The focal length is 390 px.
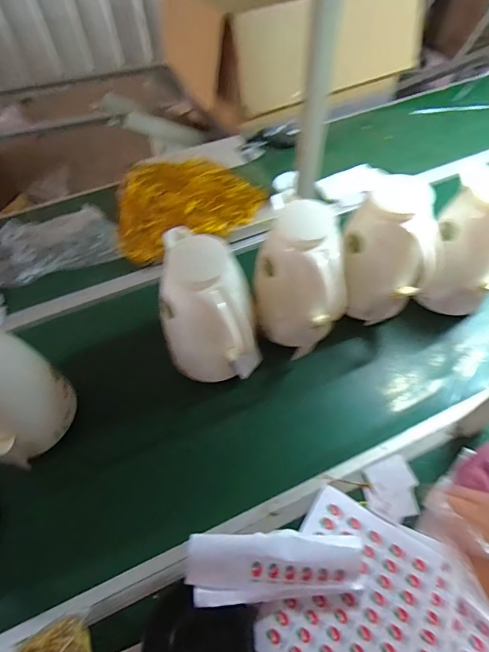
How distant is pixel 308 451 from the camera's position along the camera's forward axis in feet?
2.293

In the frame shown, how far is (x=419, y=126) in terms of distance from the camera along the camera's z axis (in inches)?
48.40

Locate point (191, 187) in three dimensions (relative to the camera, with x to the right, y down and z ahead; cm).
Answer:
(-12.4, -32.1, 90.8)

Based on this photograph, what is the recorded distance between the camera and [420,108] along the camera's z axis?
49.30 inches

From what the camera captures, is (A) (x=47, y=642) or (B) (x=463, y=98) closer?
(A) (x=47, y=642)

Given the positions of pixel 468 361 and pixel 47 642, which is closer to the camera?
pixel 47 642

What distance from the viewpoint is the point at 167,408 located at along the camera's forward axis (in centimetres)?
68.7

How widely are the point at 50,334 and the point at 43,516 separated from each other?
0.348m

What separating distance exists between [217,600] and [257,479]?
20.2 centimetres

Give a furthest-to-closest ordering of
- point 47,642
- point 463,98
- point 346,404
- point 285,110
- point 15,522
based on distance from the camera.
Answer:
1. point 463,98
2. point 285,110
3. point 346,404
4. point 15,522
5. point 47,642

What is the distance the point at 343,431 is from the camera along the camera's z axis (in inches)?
27.79

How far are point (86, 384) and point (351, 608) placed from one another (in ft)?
1.705

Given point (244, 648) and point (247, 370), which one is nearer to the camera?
point (244, 648)

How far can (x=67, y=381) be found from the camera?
0.650 meters

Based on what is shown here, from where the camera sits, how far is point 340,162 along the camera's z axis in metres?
1.183

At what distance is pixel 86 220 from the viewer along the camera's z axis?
0.903 metres

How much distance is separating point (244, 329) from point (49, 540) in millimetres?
432

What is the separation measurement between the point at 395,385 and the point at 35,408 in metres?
0.610

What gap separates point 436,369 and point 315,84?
560 mm

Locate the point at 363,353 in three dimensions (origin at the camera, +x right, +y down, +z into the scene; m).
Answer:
(0.227, 0.053, 0.745)

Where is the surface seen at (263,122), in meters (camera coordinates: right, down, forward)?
(0.053, -0.588, 1.127)

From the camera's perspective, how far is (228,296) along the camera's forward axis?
56.1cm

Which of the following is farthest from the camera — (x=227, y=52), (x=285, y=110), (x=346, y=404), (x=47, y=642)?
(x=285, y=110)
